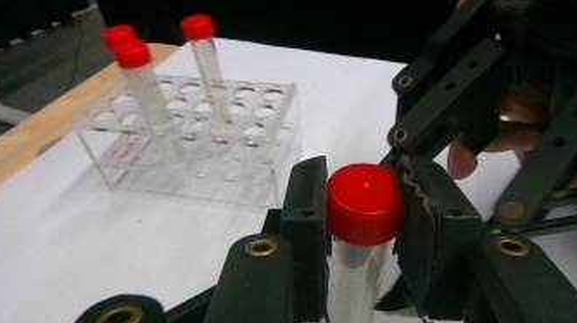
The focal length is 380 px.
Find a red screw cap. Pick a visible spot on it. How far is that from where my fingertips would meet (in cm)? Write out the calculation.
Where the fingertips would meet: pixel (360, 201), depth ~ 11.4 cm
Red screw cap: pixel (133, 57), depth ~ 23.6 cm
Forward = object depth - fingertip depth = 23.6 - 11.4 = 12.2 cm
Right of the fingertips ~ -13.2 cm
Down from the fingertips ~ -8.3 cm
Straight-line distance = sqrt(forward**2 + right**2 + down**2) = sqrt(12.2**2 + (-13.2)**2 + (-8.3)**2) = 19.8 cm
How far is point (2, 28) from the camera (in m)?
1.826
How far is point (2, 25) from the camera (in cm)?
182.1
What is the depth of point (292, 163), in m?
0.336
